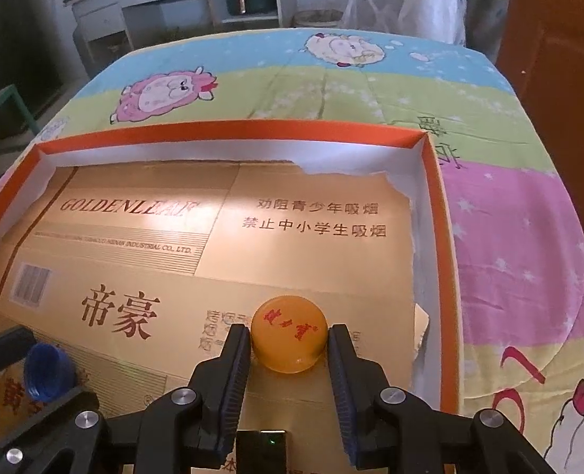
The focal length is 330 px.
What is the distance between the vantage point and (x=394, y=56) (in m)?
0.30

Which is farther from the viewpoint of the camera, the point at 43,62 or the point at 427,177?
the point at 43,62

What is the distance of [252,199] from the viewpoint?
18.0 centimetres

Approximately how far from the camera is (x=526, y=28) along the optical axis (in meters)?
0.48

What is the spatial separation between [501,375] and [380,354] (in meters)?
0.06

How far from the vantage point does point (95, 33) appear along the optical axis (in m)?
1.32

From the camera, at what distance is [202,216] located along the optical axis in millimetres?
176

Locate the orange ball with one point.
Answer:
(289,334)

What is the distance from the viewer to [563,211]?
168 millimetres

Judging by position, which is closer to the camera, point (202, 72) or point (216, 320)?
point (216, 320)

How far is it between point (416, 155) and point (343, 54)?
20.6 centimetres

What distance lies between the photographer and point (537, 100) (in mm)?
508

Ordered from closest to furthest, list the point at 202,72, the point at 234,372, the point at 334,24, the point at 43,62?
1. the point at 234,372
2. the point at 202,72
3. the point at 334,24
4. the point at 43,62

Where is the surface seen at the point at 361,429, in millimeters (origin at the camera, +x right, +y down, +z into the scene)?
(17, 47, 69)

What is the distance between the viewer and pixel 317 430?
0.11 meters

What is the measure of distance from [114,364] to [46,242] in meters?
0.11

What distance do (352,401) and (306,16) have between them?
5.942 ft

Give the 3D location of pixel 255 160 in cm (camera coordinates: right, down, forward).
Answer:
(-2.3, -4.8, 19.8)
